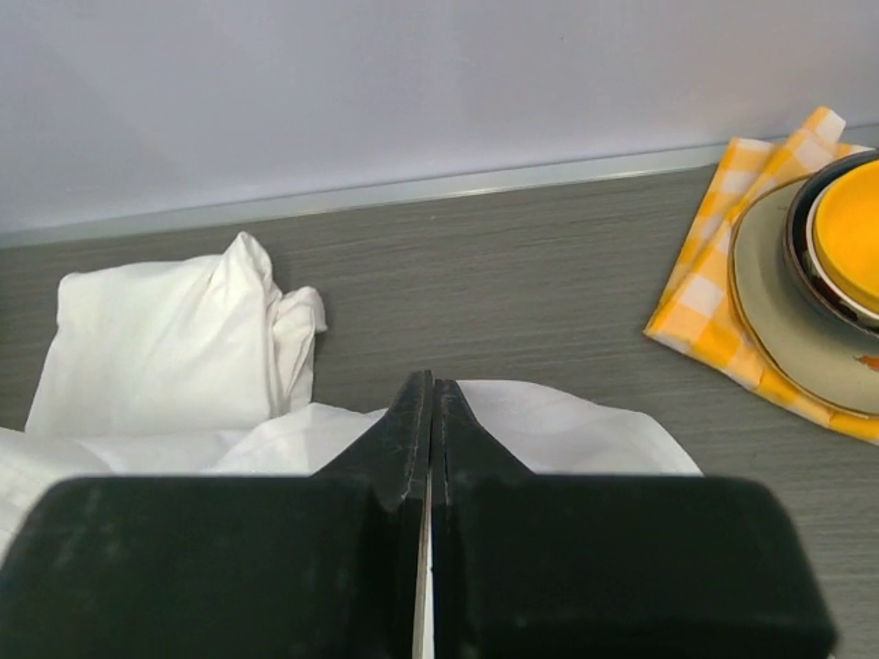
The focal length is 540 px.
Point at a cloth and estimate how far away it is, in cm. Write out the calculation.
Position in the image: (194, 343)
Edge pixels: (53, 343), (324, 326)
Size in pixels = √((324 − 53)² + (343 − 326)²) = 272 px
Physical size ≈ 23.8 cm
Depth = focal length × physical size ÷ size in pixels = 540 × 23.8 ÷ 272 = 47.2 cm
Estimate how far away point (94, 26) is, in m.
0.372
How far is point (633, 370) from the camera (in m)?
0.406
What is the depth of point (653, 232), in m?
0.446
